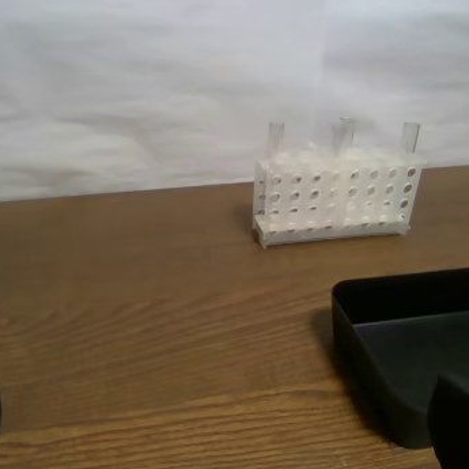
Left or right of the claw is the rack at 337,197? right
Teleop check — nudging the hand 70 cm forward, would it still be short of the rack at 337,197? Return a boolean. false
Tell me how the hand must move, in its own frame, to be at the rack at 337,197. 12.8 cm to the right / 10.1 cm down / 38.8 cm forward
